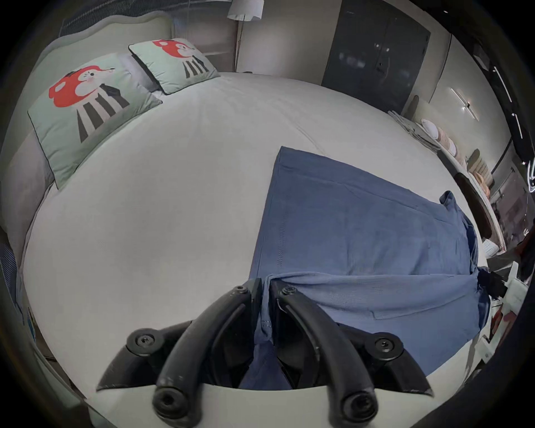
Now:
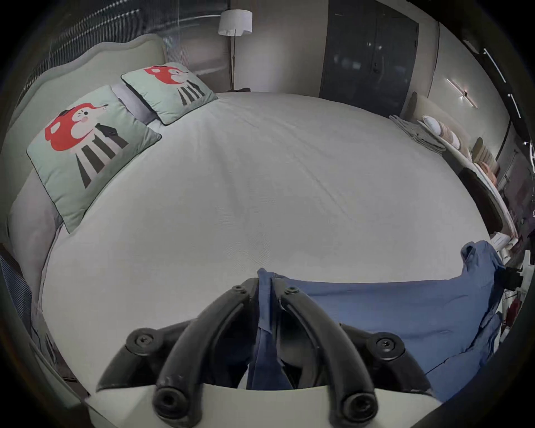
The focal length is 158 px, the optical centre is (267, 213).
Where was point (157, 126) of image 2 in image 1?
[158, 94]
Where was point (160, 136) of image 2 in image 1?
[160, 102]
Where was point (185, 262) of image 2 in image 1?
[176, 202]
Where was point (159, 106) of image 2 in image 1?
[163, 76]
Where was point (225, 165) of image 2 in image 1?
[226, 124]
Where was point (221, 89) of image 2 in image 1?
[224, 69]
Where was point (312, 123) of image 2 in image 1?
[312, 103]
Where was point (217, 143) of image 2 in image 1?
[219, 109]
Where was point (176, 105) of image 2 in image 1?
[179, 77]
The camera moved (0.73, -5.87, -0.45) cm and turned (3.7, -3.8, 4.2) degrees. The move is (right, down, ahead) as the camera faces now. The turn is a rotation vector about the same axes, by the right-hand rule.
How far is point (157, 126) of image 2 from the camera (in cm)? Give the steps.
Same point in image 1: (158, 94)
Lens distortion: too large to triangulate
Depth by eye ≈ 50.4 cm
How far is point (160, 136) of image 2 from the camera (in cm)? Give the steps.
Same point in image 1: (160, 102)
Lens distortion: too large to triangulate
Depth by eye ≈ 41.9 cm
